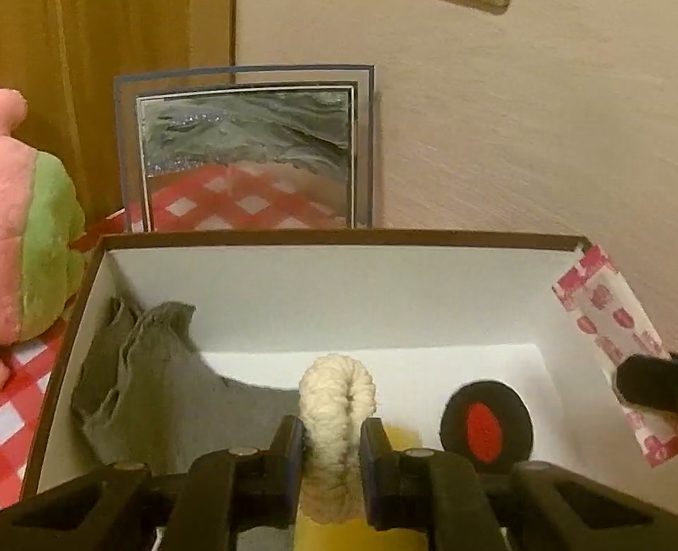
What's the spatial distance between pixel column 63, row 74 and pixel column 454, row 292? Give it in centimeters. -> 38.6
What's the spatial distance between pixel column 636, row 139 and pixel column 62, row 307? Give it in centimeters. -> 46.1
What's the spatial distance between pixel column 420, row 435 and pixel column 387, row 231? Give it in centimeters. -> 14.1
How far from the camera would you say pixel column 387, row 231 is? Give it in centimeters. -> 33.9
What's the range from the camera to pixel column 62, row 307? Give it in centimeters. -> 39.0
